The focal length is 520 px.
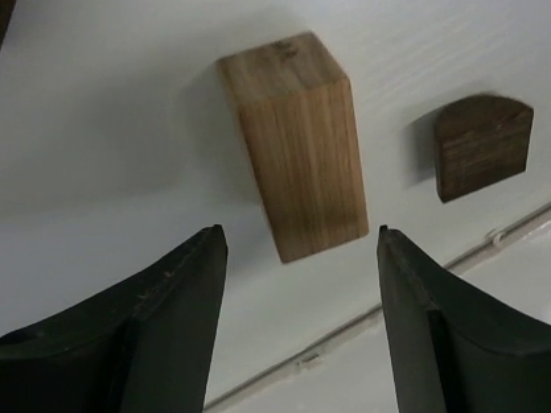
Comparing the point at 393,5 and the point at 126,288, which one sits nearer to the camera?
the point at 126,288

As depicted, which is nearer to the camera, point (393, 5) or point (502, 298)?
point (393, 5)

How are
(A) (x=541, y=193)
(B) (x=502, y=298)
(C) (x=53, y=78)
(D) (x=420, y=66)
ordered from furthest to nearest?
(B) (x=502, y=298)
(A) (x=541, y=193)
(D) (x=420, y=66)
(C) (x=53, y=78)

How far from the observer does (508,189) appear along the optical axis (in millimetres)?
212

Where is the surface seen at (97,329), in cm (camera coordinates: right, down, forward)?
(-2.6, 1.8, 7.9)

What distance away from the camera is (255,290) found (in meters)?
0.21

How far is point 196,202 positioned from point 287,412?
0.484ft

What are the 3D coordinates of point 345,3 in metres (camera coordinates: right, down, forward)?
(0.020, -0.057, 0.141)

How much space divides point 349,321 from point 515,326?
6.83 inches

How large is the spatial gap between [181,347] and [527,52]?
0.15 m

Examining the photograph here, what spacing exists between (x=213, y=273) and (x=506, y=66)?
0.12 m

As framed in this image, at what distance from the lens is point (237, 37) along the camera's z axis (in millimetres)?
140

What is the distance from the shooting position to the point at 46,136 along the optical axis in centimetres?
14.6

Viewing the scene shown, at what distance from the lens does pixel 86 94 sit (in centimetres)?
14.1

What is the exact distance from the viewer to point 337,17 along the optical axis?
0.14 meters

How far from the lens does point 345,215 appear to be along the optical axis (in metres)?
0.15

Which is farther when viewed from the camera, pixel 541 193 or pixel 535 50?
pixel 541 193

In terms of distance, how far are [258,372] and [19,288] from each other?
0.12m

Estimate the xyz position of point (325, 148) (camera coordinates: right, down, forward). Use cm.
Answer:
(1.3, -1.5, 13.5)

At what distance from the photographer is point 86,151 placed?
15.2cm

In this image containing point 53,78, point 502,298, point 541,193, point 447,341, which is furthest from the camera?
point 502,298

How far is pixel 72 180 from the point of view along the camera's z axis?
6.18 inches

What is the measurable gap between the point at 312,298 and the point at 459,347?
0.17m
